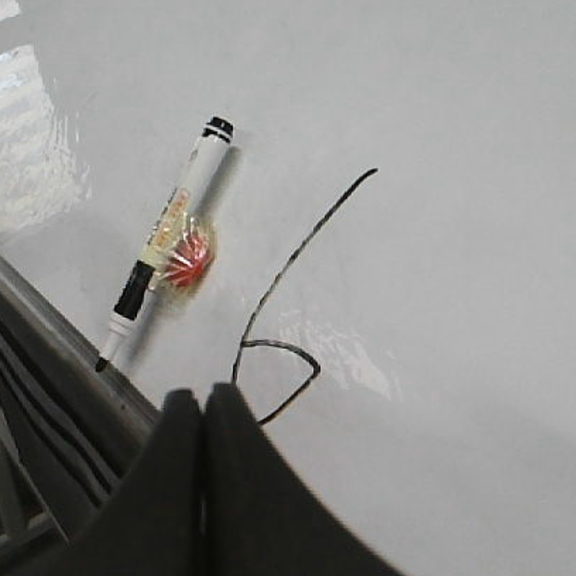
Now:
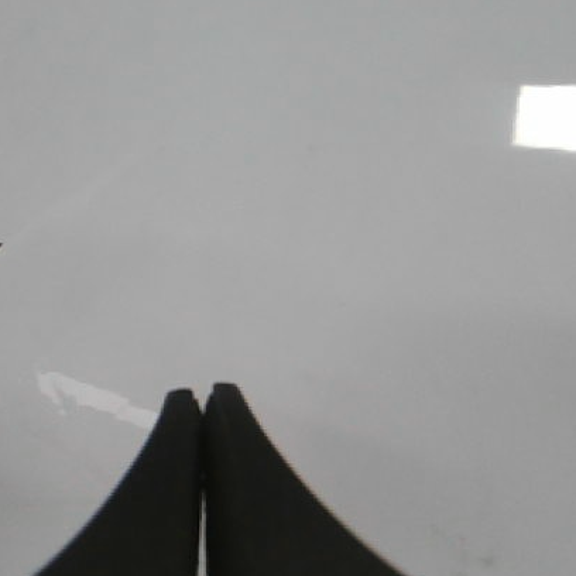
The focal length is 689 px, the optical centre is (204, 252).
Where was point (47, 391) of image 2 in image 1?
[421, 325]
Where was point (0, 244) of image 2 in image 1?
[375, 170]
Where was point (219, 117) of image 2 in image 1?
out of view
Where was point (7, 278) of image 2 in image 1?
[382, 204]
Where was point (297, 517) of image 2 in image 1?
on the gripper
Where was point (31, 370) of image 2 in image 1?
[404, 301]
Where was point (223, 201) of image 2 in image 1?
out of view
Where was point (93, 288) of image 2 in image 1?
[488, 227]
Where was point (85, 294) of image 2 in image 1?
[476, 232]
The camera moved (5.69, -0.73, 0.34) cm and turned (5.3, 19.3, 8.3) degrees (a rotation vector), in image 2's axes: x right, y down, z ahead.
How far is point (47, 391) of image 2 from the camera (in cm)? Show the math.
In image 1: (421, 325)
Lens distortion: small
Corrected for the turn = (421, 325) rotated by (-5.3, -19.3, -8.3) degrees = (196, 371)
Disparity in x = 196 - 47 = 149 px
Pixels from centre = 196 - 204 = -8 px
Depth = (focal length * move right - pixels from centre * move ahead) / disparity = (689 * 5.69 - (-8) * 0.34) / 149 = (3920.41 - (-2.72)) / 149 = 3923.13 / 149 = 26.3 cm
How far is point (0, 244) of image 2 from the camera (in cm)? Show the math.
In image 1: (375, 170)
Lens distortion: small
Corrected for the turn = (375, 170) rotated by (-5.3, -19.3, -8.3) degrees = (131, 229)
Disparity in x = 131 - 0 = 131 px
Pixels from centre = 131 - 204 = -73 px
Depth = (focal length * move right - pixels from centre * move ahead) / disparity = (689 * 5.69 - (-73) * 0.34) / 131 = (3920.41 - (-24.82)) / 131 = 3945.23 / 131 = 30.1 cm
